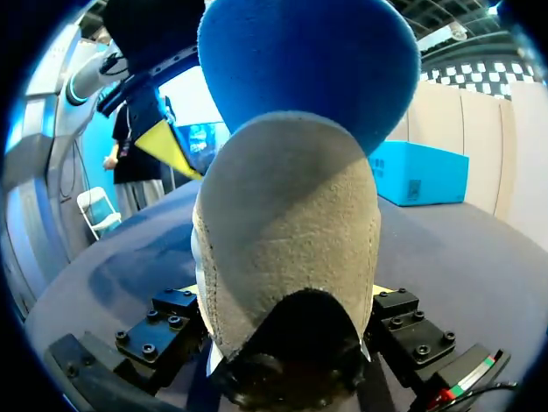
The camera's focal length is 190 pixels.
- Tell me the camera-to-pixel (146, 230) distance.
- Roughly 294 mm.
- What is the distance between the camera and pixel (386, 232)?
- Depth: 235 mm.
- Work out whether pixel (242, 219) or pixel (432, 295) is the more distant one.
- The farther one is pixel (432, 295).
